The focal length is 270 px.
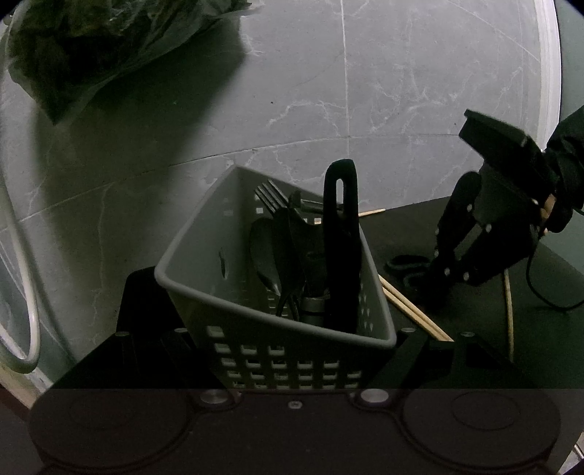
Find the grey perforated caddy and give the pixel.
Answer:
(204, 256)

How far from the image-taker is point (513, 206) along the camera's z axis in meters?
0.194

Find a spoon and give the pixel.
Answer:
(265,252)

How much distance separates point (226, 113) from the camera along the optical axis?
0.313m

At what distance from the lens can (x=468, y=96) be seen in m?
0.433

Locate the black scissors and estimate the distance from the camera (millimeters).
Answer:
[409, 265], 346 millimeters

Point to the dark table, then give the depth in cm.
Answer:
(420,227), 43.5 cm

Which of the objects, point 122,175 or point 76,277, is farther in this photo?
point 76,277

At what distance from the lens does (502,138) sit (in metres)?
0.167

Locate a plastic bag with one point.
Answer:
(95,48)

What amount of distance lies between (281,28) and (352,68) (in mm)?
122

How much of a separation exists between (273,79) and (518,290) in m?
0.437

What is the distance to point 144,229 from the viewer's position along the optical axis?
0.346 metres

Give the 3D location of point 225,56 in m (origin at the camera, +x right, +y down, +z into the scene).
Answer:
(-0.092, -0.246, 0.269)

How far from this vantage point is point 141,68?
236mm

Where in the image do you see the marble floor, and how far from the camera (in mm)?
(402,91), 382 mm

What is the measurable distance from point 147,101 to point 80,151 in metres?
0.111

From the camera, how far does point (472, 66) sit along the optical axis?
1.297ft

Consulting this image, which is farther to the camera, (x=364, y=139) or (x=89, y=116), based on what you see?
(x=364, y=139)

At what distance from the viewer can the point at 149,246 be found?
1.190 feet

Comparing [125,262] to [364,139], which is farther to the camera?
[364,139]

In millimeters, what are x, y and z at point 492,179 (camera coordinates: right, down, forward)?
(202, -77, 226)

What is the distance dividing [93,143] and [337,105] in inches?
13.52
